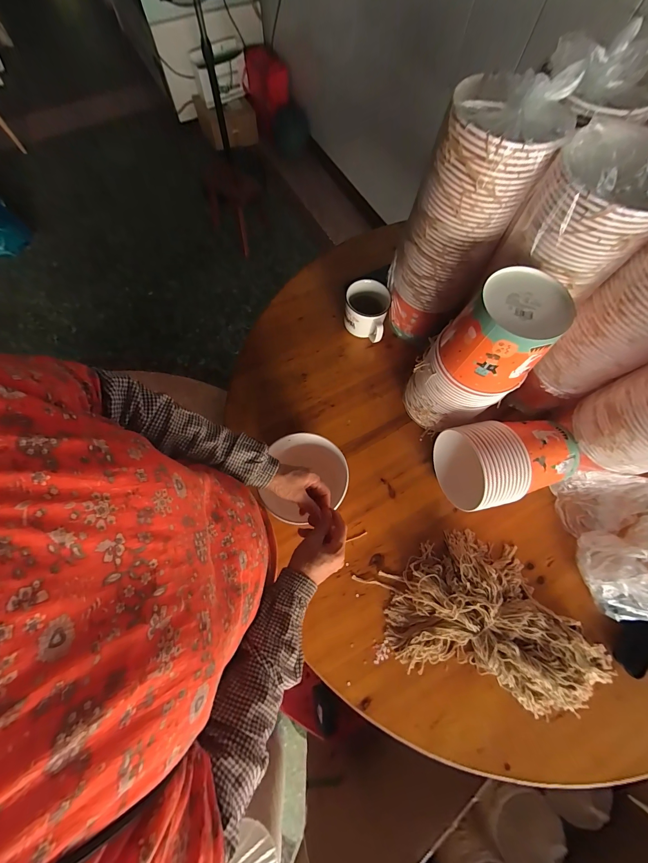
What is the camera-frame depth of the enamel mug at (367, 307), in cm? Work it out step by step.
Opposite edges: (371, 279), (371, 342)
Actual size parallel to the image plane ≈ 15.8 cm
Apparent size = 342 - 279 = 63 px
Focal length ≈ 310 px
Distance = focal length × actual size / apparent size = 310 × 15.8 / 63 = 77.7 cm
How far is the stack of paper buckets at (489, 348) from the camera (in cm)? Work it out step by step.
Opposite edges: (552, 277), (420, 427)
Actual size parallel to the image plane ≈ 38.3 cm
Apparent size = √((552 - 420)² + (427 - 277)²) = 200 px
Distance = focal length × actual size / apparent size = 310 × 38.3 / 200 = 59.4 cm
